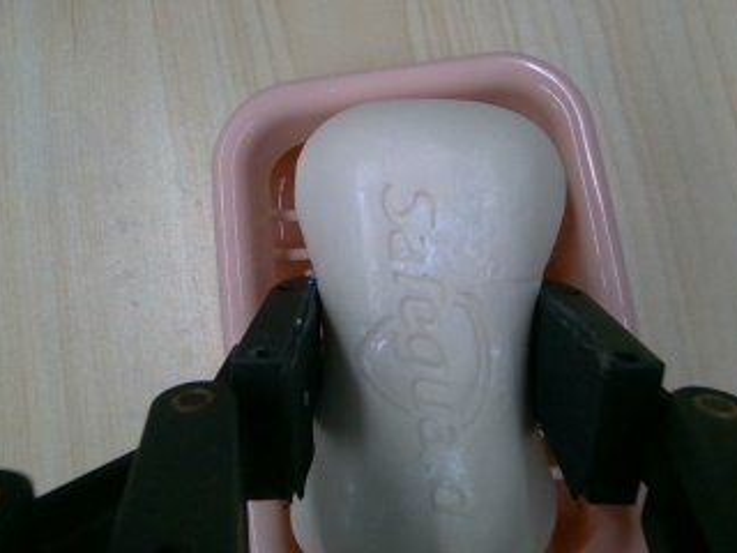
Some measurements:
Work out how far the white soap bar at <427, 300> is from the camera's viewpoint.
(A) 0.074 m
(B) 0.050 m
-> A
Estimate how far from the lens the pink soap dish at <576, 114> is.
(A) 0.183 m
(B) 0.109 m
(C) 0.065 m
-> B
Depth estimate for the smooth pink plastic dish at <588, 148>, please.
(A) 0.108 m
(B) 0.055 m
-> A
